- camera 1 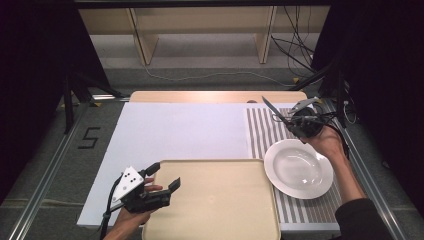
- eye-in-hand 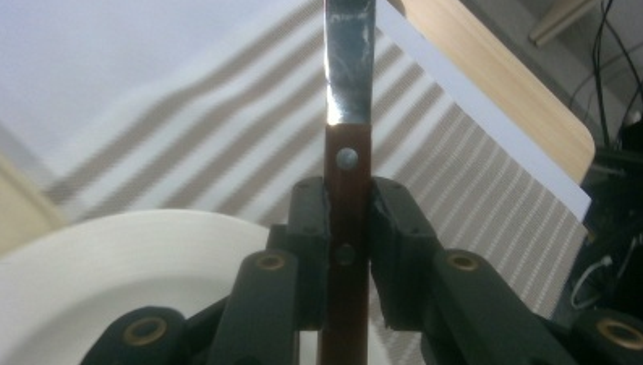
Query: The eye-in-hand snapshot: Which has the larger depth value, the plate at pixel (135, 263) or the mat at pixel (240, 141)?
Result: The farther one is the mat.
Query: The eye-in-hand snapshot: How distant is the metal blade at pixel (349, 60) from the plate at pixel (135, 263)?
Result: The distance is about 0.138 meters.
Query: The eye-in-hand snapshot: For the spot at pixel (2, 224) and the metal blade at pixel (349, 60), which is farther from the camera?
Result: The spot at pixel (2, 224) is more distant.
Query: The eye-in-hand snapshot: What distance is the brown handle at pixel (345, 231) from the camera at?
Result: That's 0.090 meters.
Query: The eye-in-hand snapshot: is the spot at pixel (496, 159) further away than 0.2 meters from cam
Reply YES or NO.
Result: YES
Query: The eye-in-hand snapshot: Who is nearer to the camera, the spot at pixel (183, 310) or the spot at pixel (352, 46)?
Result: Looks like the spot at pixel (352, 46).
